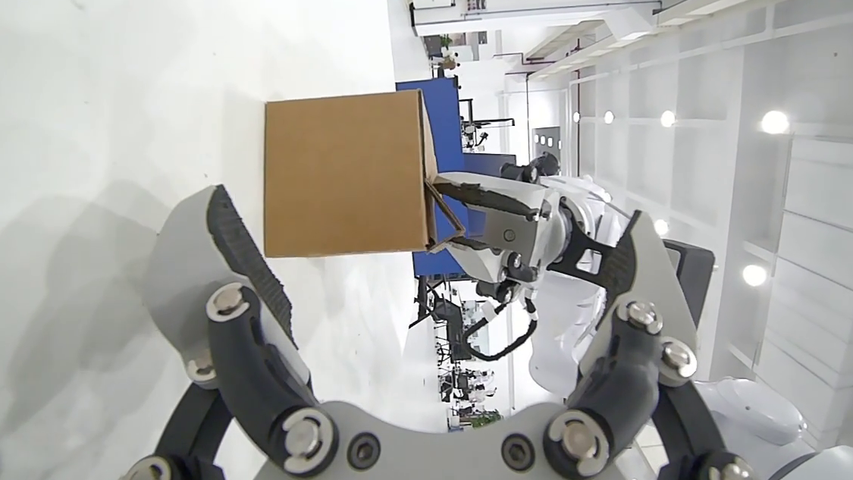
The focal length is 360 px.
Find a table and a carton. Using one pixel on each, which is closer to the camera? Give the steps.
Table: pixel (83, 19), depth: about 8.8 cm
Carton: pixel (344, 177), depth: about 18.2 cm
Comparison: 8.8 < 18.2
Answer: table
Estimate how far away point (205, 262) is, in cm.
7.8
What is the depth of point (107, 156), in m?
0.095
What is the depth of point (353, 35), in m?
0.378
